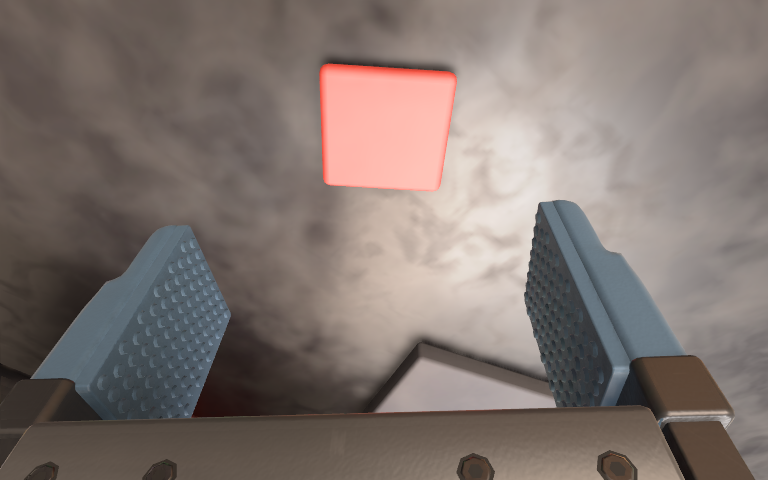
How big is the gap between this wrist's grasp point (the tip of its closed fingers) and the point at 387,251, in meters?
0.128

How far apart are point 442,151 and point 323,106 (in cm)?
5.9

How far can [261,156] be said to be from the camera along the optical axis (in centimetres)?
22.2

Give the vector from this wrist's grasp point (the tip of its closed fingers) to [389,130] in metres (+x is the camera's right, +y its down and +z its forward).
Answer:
(0.008, -0.058, 0.071)

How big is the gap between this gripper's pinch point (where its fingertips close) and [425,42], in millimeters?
108

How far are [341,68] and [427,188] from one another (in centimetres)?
7.1

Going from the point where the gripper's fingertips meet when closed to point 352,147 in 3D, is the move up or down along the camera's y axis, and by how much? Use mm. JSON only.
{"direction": "up", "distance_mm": 51}

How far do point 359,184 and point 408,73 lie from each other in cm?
5.9

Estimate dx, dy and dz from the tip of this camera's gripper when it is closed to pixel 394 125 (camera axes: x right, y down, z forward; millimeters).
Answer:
(10, -60, 70)

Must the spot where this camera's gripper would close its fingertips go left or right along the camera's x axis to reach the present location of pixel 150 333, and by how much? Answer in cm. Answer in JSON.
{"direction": "left", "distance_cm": 4.9}

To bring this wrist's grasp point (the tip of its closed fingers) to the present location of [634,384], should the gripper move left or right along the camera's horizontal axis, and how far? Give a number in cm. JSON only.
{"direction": "right", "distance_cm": 4.7}

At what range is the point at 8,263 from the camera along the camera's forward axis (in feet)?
0.896

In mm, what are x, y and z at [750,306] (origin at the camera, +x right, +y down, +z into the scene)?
(233, 42, 279)

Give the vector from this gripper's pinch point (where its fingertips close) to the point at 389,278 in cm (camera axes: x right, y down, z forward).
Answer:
(0.9, 1.7, 14.1)

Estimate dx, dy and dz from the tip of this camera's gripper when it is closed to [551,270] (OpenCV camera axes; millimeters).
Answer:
(45, 0, -26)

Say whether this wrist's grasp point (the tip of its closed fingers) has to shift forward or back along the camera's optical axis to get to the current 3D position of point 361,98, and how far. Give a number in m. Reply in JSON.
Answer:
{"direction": "forward", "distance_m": 0.062}

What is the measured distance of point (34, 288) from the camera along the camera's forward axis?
286mm

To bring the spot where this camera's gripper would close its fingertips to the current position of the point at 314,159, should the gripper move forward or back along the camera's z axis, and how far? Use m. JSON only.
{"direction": "forward", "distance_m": 0.091}

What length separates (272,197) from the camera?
0.778ft

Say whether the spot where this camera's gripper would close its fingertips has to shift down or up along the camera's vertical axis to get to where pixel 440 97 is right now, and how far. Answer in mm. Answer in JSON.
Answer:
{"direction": "up", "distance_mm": 70}
